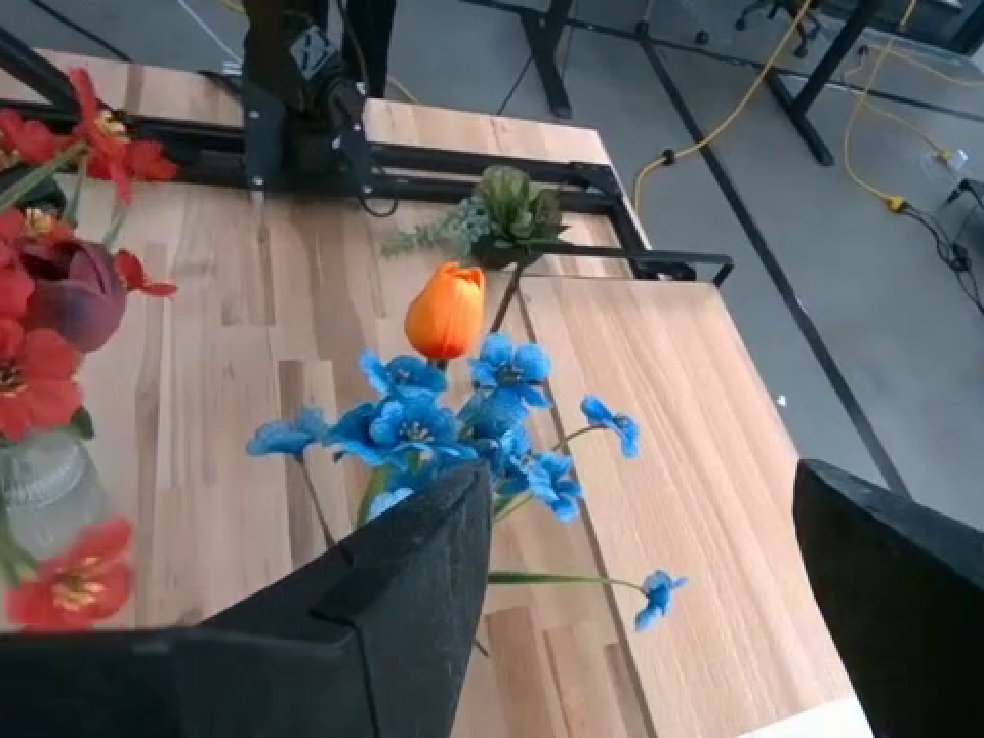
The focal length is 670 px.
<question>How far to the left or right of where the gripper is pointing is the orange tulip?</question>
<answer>76 mm left.</answer>
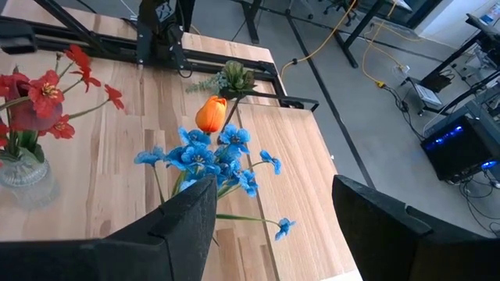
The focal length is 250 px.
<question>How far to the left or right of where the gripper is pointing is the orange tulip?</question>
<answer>62 mm left.</answer>
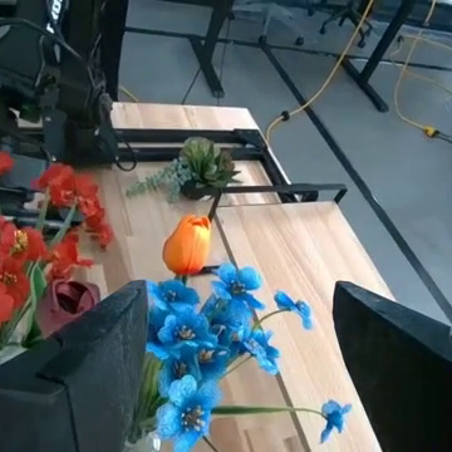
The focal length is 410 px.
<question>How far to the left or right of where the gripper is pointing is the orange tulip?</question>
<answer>28 mm left.</answer>
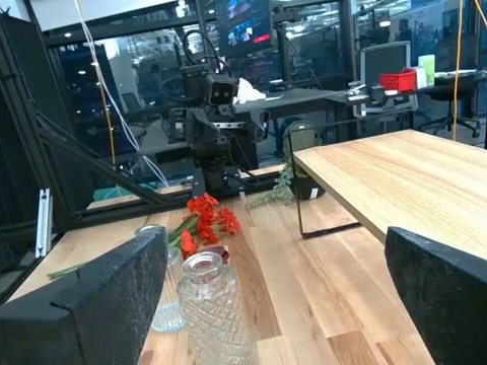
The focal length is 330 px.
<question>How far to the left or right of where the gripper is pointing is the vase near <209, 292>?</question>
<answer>46 mm left.</answer>
